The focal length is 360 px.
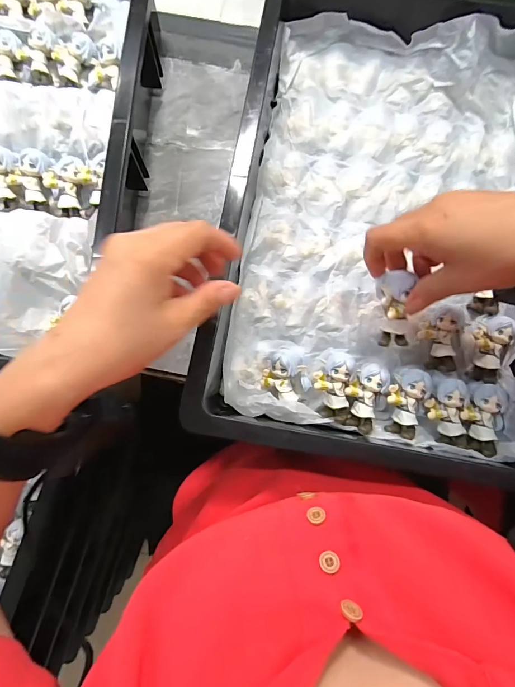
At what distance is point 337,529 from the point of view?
212 mm

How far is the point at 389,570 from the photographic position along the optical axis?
0.189 m

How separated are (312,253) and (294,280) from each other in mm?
32

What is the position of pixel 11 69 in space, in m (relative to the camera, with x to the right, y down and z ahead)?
(-0.240, -0.265, 0.362)

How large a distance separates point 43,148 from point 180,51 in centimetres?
19.6

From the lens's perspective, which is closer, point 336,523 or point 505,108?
point 336,523

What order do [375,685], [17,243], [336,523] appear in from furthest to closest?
[17,243], [336,523], [375,685]

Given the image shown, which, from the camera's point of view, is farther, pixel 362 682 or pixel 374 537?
pixel 374 537

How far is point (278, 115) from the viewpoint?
1.280 feet

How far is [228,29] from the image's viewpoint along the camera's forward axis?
43.3cm

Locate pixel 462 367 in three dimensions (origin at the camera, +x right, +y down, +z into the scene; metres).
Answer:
(0.197, 0.024, 0.354)

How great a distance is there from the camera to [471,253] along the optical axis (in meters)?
0.228

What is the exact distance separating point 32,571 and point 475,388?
474 mm

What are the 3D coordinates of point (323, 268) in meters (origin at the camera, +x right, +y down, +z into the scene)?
(0.064, -0.072, 0.358)

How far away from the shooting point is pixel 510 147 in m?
0.373

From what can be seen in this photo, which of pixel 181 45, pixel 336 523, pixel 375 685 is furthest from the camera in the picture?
pixel 181 45

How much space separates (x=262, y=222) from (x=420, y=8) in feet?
0.818

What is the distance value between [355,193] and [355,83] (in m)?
0.124

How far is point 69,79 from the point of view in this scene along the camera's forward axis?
35.9cm

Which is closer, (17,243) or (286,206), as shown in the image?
(17,243)

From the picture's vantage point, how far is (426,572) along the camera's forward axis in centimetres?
18.3

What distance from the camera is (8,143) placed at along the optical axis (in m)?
0.342

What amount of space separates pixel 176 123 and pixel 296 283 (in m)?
0.229
